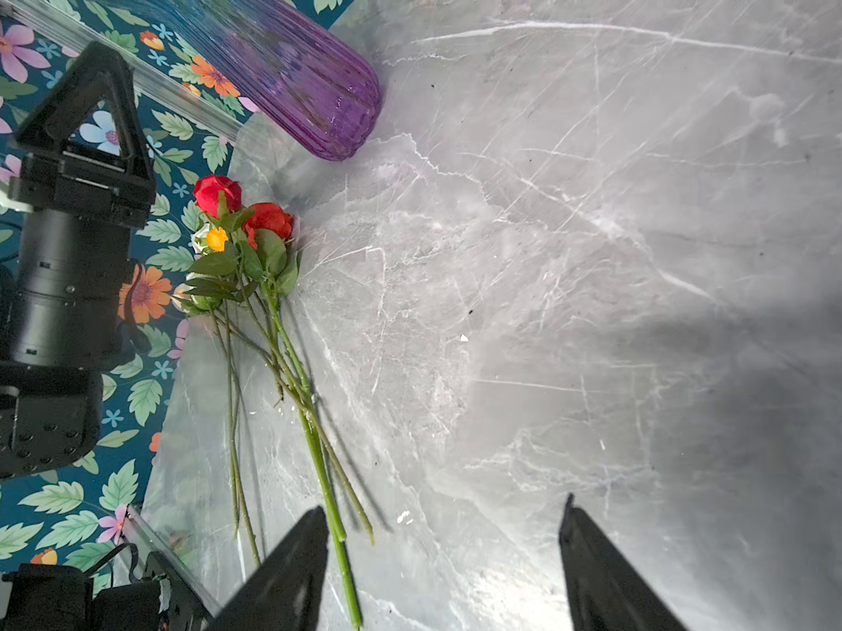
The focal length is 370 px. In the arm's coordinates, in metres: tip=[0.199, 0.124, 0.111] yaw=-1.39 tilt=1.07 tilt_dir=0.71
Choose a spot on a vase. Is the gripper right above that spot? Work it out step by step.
Vase: at (290, 66)
Going straight down, the gripper lands at: (591, 506)
Gap right in the image ≈ -0.184 m
Gap up in the image ≈ 0.343 m
Image right, in the arm's axes = (cos(yaw), sin(yaw)) = (cos(-1.39), sin(-1.39)) = (0.180, -0.984)
Image up, in the arm's axes = (-sin(yaw), cos(yaw)) = (0.984, 0.180)
Move = gap right * image right + gap up * image up = -0.184 * (0.180, -0.984) + 0.343 * (0.984, 0.180) = (0.304, 0.243) m
Target = tip + move = (0.199, 0.124) + (0.304, 0.243) = (0.503, 0.367) m
Distance to move = sqrt(0.304^2 + 0.243^2) = 0.389 m
Lined up (within 0.02 m)? 0.389 >= 0.02, so no
